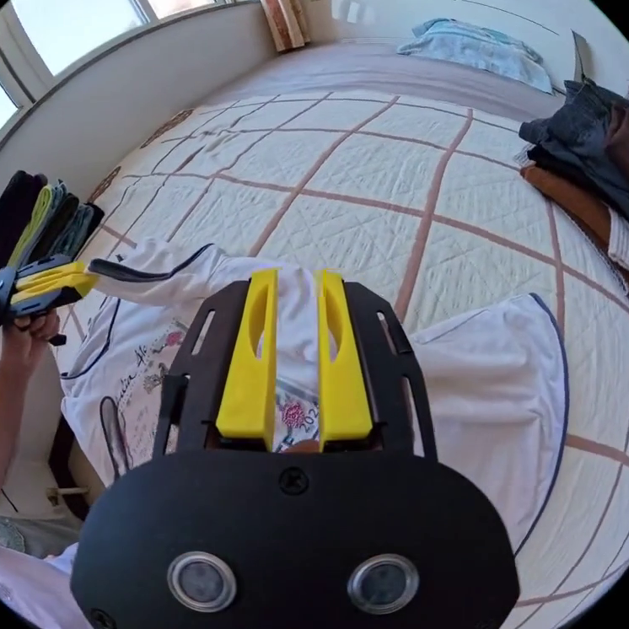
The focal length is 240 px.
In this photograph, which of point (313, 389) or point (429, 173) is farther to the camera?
point (429, 173)

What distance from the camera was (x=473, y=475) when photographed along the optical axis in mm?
154

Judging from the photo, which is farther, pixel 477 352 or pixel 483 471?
pixel 477 352

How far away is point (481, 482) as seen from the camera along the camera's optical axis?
5.95 inches

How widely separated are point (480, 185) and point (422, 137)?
0.165 m

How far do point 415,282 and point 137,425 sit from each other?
37.3cm

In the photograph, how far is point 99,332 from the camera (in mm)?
290

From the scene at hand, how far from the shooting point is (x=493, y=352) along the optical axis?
196 millimetres

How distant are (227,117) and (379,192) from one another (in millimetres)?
654

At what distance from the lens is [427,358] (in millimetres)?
205

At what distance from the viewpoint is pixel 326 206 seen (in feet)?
1.023

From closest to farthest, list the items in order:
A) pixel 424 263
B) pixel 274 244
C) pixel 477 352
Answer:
1. pixel 477 352
2. pixel 424 263
3. pixel 274 244

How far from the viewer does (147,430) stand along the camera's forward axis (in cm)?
22.2

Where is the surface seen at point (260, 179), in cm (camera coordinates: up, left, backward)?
(23.9, 9.3, -37.1)

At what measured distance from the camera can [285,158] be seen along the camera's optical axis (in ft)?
1.265

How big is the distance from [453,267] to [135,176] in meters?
0.897

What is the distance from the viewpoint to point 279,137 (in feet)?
1.407

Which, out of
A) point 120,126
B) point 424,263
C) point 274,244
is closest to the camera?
point 424,263

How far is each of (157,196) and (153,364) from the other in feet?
1.402

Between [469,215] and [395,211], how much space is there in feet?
0.344

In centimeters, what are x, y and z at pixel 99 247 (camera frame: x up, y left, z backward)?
(16.7, 54.7, -43.4)

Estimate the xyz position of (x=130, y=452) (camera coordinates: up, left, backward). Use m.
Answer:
(-0.180, 0.232, -0.216)

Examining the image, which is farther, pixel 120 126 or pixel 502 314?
pixel 120 126
